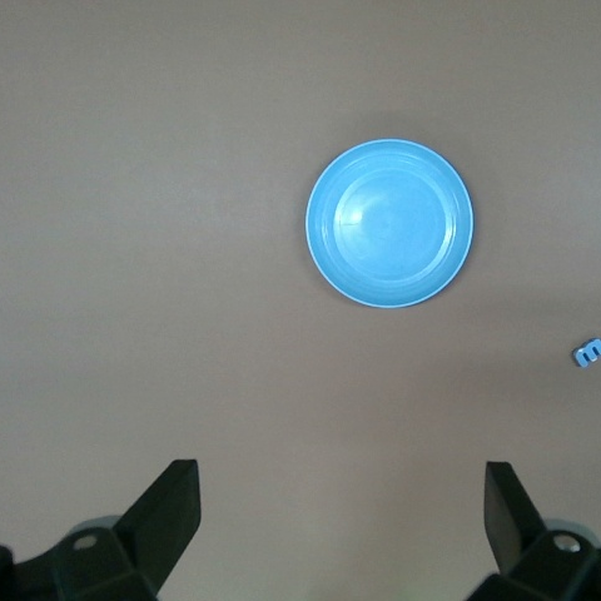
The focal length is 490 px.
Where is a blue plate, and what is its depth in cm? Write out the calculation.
Position in the image: (388, 209)
Edge pixels: (390, 139), (390, 307)
Size in the image = 307 − 139 = 168 px
Actual size ≈ 19.9 cm
Depth = focal length × actual size / size in the image = 490 × 19.9 / 168 = 58.0 cm
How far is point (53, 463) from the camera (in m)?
0.66
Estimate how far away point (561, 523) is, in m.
0.64
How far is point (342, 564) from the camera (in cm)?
66.5
